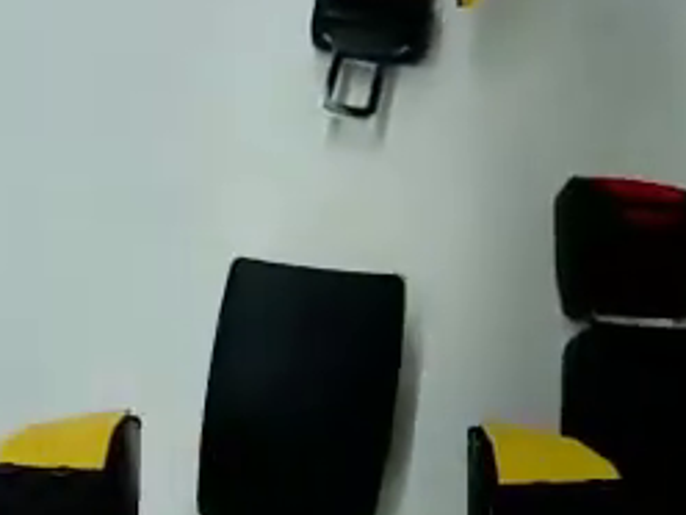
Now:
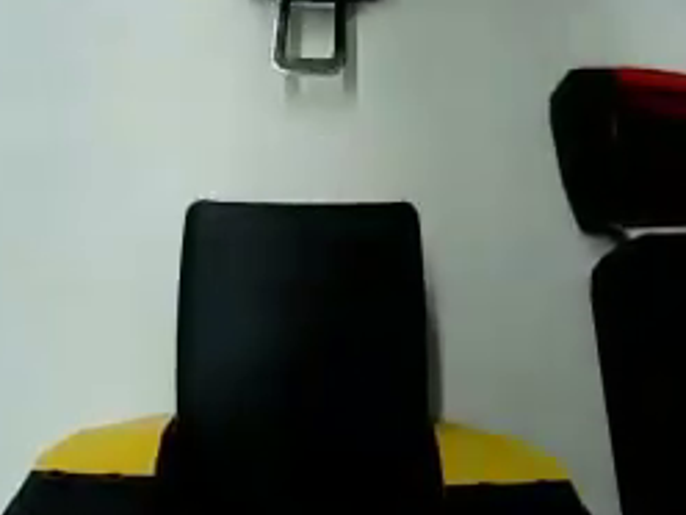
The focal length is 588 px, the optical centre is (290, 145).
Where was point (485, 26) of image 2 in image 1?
[516, 114]
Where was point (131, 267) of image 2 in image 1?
[176, 285]
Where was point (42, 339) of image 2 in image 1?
[93, 333]
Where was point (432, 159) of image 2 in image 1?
[446, 229]
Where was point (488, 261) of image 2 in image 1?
[479, 323]
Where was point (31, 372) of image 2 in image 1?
[79, 359]
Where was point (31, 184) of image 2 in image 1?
[103, 205]
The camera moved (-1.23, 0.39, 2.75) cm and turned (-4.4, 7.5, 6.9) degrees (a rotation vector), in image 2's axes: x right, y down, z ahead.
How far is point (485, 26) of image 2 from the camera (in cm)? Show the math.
In image 1: (516, 114)
Lens distortion: too large to triangulate
Depth by eye: about 19.1 cm
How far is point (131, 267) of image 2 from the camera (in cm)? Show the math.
In image 1: (176, 285)
Lens distortion: too large to triangulate
Depth by eye: about 14.5 cm
